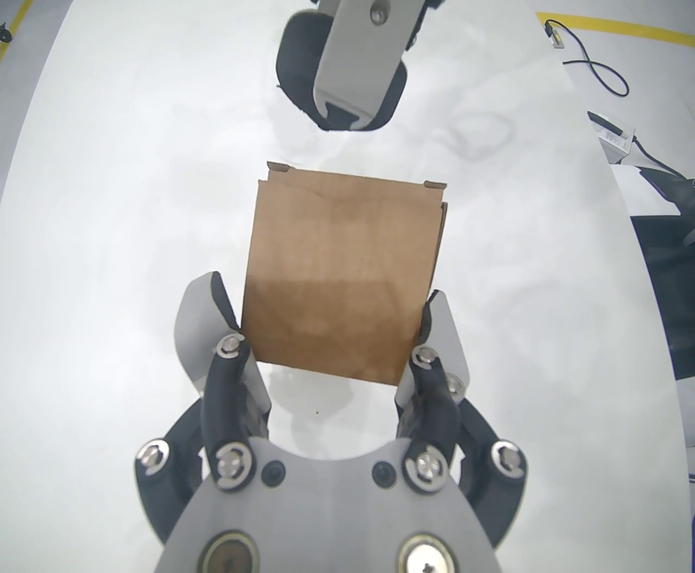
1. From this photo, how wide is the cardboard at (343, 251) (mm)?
The cardboard at (343, 251) is roughly 77mm across.
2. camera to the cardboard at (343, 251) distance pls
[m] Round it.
Relative to the camera, the cardboard at (343, 251) sits at a depth of 0.11m.
